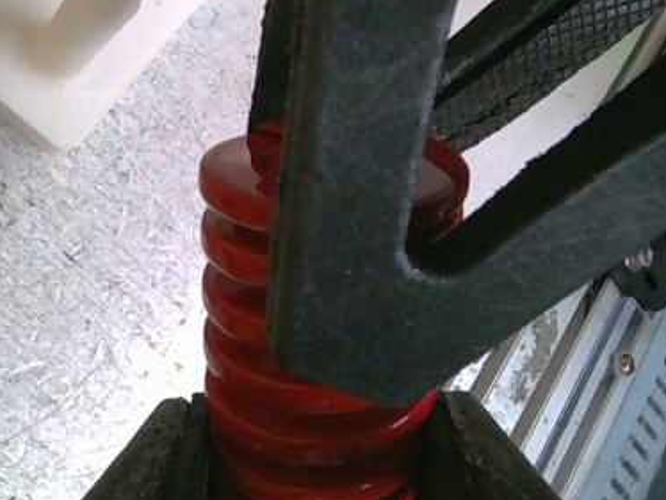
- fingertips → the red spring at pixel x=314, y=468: 1.6 centimeters
